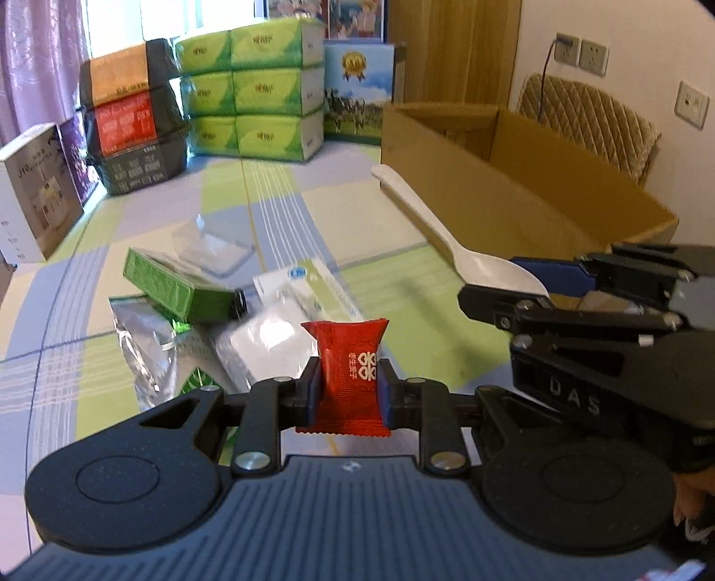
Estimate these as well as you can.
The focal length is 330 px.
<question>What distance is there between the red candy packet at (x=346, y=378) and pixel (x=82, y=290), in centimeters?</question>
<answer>37.2 centimeters</answer>
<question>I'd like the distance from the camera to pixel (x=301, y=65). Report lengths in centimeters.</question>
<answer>42.0 centimeters</answer>
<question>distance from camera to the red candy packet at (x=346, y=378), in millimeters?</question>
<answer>143 millimeters</answer>
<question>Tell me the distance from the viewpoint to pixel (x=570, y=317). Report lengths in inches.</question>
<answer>3.9 inches</answer>
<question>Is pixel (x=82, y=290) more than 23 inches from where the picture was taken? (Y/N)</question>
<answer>N</answer>
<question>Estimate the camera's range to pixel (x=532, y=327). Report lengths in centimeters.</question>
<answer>11.1 centimeters</answer>
